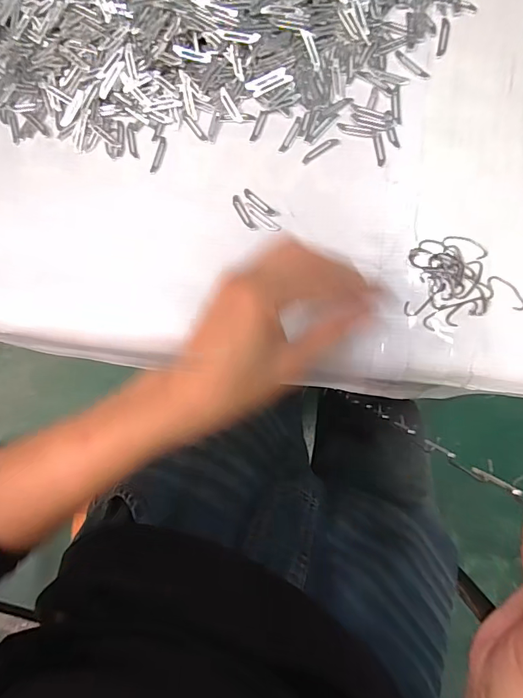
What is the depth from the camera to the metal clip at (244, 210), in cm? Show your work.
Opposite edges: (233, 195), (253, 230)
True size across the view: about 3.3 cm
Size in the image = sqrt((253 - 233)^2 + (230 - 195)^2) = 40 px
Focal length: about 430 px
Distance = focal length * true size / size in the image = 430 * 3.3 / 40 = 35.5 cm
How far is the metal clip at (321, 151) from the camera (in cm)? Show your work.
Opposite edges: (302, 161), (338, 139)
True size across the view: about 3.5 cm
Size in the image = sqrt((338 - 302)^2 + (161 - 139)^2) = 42 px
Distance = focal length * true size / size in the image = 430 * 3.5 / 42 = 35.8 cm
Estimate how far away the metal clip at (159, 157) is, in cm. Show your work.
Opposite edges: (163, 136), (155, 173)
True size across the view: about 3.2 cm
Size in the image = sqrt((163 - 155)^2 + (173 - 136)^2) = 38 px
Distance = focal length * true size / size in the image = 430 * 3.2 / 38 = 36.2 cm
